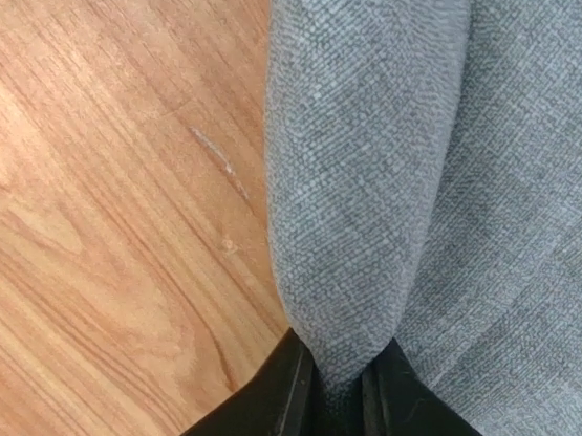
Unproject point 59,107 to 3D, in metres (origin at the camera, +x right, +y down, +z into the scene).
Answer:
(-0.047, -0.022, 0.144)

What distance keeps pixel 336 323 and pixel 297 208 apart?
0.021 m

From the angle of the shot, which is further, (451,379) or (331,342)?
(451,379)

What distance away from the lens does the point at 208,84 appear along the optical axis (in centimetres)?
14.3

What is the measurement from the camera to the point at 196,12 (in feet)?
0.462

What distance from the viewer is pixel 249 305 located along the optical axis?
15.2cm

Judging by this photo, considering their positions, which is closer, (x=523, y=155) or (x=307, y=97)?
(x=307, y=97)

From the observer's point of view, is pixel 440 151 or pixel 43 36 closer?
pixel 440 151

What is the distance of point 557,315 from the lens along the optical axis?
14.9 cm

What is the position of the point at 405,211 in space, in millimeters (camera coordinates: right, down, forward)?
(19, -1, 114)

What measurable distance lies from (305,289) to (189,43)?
61 mm

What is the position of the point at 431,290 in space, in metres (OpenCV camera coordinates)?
(0.031, 0.016, 0.144)

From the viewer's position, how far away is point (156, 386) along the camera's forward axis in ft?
0.509

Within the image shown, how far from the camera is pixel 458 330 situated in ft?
0.482

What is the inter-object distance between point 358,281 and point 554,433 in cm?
7.8

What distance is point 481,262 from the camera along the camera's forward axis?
144 mm

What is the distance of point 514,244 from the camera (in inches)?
5.66

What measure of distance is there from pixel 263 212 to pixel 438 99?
0.049 metres

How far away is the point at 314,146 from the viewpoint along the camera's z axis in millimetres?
108

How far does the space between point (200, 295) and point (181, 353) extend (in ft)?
0.048
